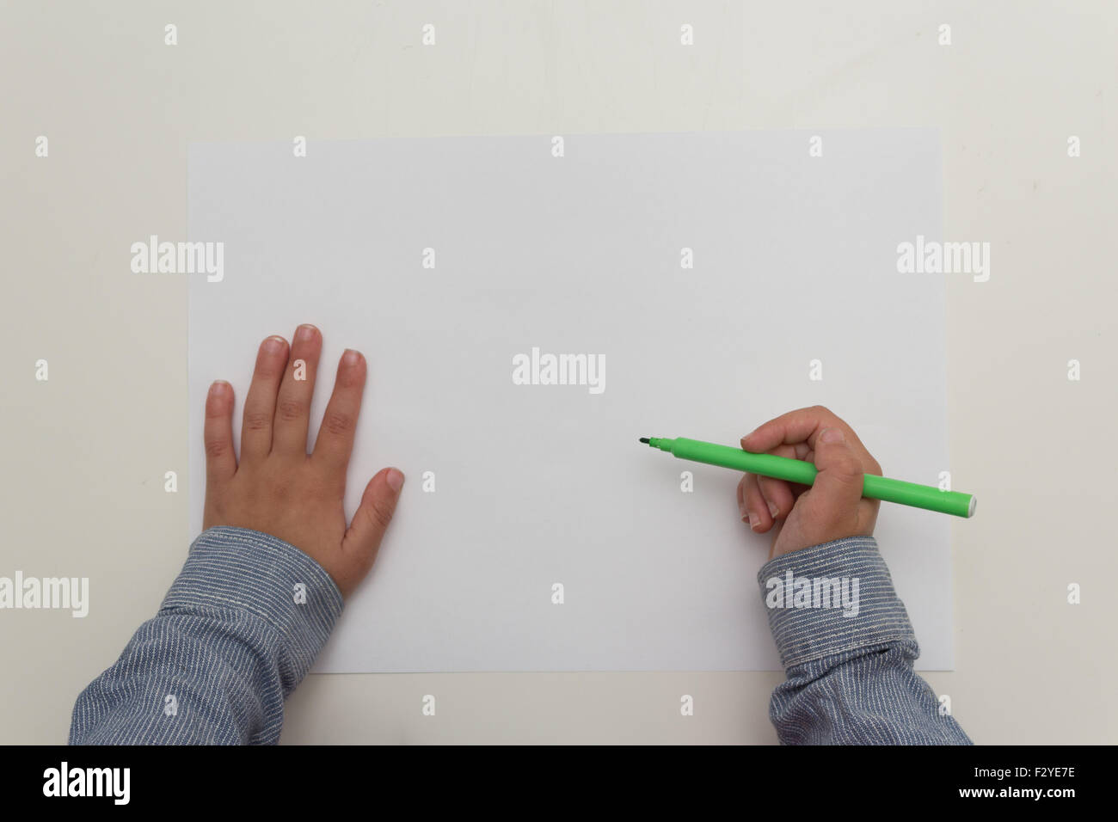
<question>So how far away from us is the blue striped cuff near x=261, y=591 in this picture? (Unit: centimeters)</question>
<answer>31.8 centimeters</answer>
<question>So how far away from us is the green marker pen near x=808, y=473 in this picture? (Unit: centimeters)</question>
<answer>31.4 centimeters</answer>
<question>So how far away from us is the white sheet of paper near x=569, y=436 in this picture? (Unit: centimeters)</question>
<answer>33.7 centimeters</answer>
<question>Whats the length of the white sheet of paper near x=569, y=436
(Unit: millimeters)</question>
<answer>302 millimeters</answer>
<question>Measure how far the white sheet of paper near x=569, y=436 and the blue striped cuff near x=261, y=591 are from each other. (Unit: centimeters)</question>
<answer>13.2 centimeters</answer>
